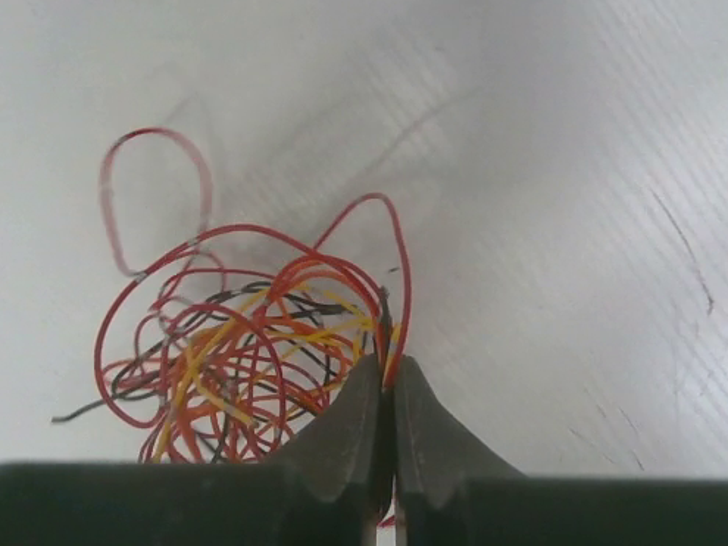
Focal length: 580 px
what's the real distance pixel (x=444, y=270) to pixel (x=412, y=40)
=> 74 mm
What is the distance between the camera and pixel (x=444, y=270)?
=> 201 mm
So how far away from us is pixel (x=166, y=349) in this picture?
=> 240 mm
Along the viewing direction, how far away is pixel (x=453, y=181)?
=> 187 mm
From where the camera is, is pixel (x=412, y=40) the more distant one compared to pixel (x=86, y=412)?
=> no
